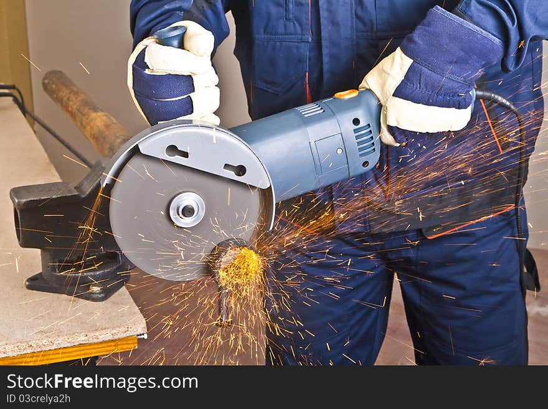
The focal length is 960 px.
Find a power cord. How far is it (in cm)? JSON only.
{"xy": [520, 164], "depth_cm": 163.5}
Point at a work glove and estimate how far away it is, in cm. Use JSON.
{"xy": [431, 76], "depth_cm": 143.7}
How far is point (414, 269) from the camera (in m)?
1.682
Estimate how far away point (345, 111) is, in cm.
143.9
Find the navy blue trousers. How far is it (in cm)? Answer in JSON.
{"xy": [431, 287], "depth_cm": 168.1}
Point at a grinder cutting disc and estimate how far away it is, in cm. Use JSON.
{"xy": [178, 216], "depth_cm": 130.0}
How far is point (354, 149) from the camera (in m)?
1.447
